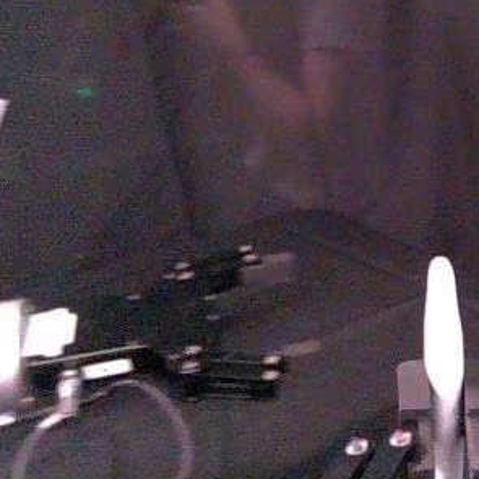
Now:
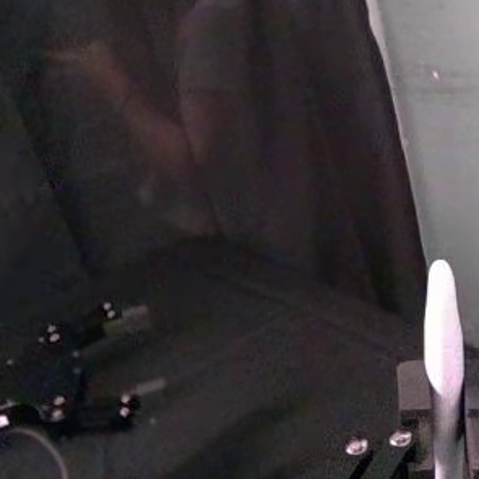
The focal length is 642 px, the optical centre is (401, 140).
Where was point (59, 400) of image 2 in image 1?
[192, 349]
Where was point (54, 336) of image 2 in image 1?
[185, 274]
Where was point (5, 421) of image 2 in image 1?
[126, 366]
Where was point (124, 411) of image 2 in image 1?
[269, 374]
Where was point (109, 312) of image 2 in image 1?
[247, 256]
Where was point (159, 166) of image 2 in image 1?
[279, 127]
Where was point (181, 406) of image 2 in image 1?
[308, 386]
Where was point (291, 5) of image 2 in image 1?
out of view
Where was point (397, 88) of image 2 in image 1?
out of view
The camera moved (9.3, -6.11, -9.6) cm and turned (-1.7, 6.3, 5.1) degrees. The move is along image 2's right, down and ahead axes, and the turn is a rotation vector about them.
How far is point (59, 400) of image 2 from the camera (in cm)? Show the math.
Same point in image 1: (192, 349)
Lens distortion: too large to triangulate
Estimated depth ≈ 43.6 cm
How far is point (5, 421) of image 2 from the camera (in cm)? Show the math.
Same point in image 1: (126, 366)
Lens distortion: too large to triangulate
Estimated depth ≈ 43.4 cm
